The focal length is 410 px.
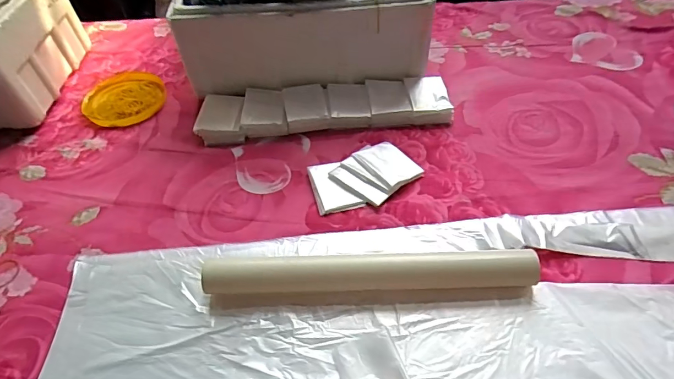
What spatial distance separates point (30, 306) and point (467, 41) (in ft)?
2.587

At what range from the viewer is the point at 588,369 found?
1.278ft

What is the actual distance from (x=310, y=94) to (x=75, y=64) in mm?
465

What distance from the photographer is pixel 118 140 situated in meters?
0.643

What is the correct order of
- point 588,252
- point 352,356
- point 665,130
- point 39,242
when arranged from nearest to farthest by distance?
point 352,356, point 588,252, point 39,242, point 665,130

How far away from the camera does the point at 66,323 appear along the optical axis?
0.450 meters

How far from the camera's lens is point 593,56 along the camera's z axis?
0.714 meters

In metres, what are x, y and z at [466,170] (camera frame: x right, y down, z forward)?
(0.180, -0.027, 0.566)

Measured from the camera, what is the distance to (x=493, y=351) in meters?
0.405

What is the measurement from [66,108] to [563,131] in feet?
2.620

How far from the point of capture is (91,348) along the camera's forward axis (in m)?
0.425

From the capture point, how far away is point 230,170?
0.591 m

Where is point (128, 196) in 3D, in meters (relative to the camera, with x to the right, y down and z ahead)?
(-0.290, 0.009, 0.566)

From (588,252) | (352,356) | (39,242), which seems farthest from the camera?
(39,242)

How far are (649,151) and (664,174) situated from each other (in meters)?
0.041

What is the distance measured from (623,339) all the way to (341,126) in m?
0.434

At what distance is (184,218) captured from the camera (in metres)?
0.539

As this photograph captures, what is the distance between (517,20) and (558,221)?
492 millimetres

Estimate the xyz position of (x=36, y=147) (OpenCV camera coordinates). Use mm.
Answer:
(-469, -65, 636)

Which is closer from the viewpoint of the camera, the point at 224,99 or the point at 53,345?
the point at 53,345

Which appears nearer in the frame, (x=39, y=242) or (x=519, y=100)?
(x=39, y=242)

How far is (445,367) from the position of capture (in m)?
0.399

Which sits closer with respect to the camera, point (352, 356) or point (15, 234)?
point (352, 356)
